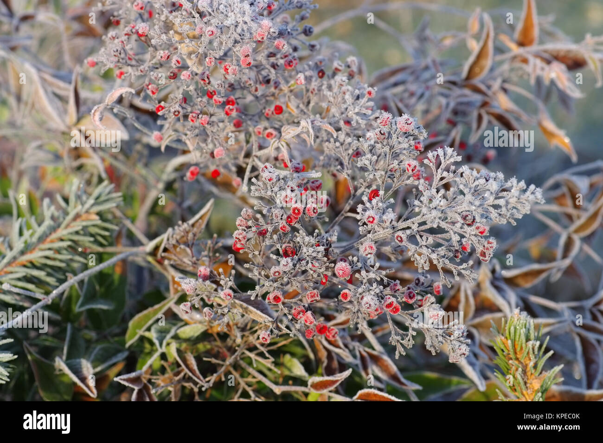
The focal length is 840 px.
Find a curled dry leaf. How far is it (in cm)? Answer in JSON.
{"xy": [481, 54], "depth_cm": 47.9}
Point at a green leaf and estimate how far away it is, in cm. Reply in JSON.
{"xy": [435, 383], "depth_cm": 45.2}
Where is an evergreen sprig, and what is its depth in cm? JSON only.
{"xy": [523, 359], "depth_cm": 38.7}
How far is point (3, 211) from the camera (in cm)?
51.5
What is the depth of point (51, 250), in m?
0.428
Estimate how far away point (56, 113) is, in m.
0.462
